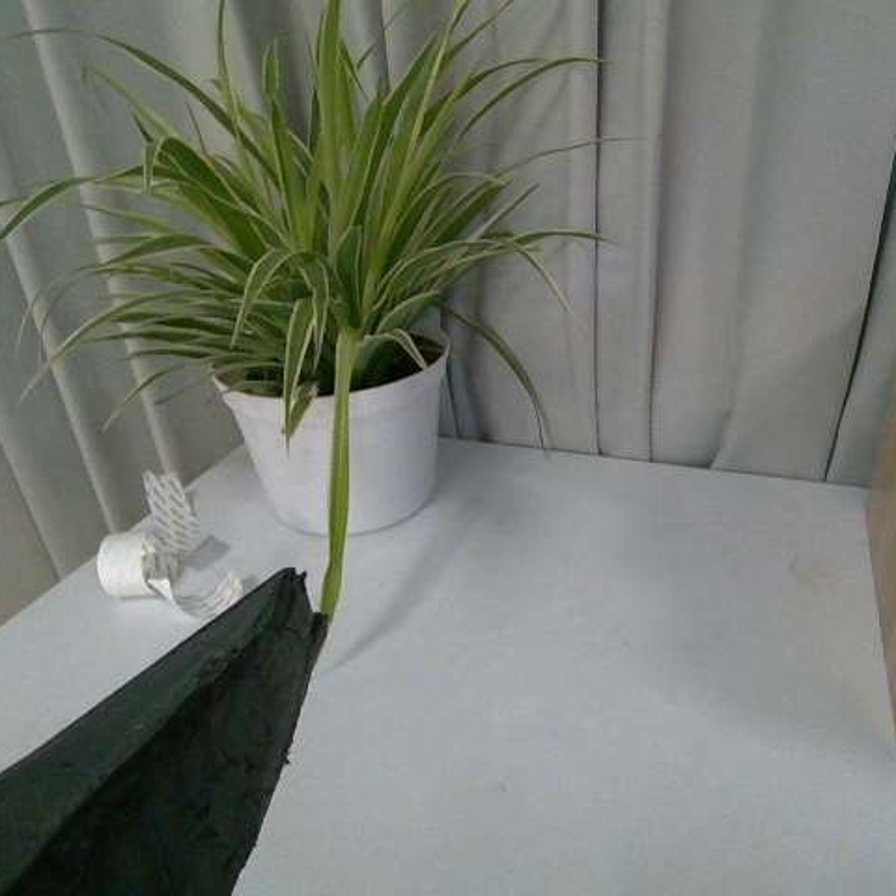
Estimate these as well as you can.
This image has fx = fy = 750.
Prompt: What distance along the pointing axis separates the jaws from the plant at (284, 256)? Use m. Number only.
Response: 0.329

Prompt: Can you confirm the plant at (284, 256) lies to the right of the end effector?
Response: no

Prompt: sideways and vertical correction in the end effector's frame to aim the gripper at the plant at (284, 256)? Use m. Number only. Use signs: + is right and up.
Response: [-0.149, -0.038]

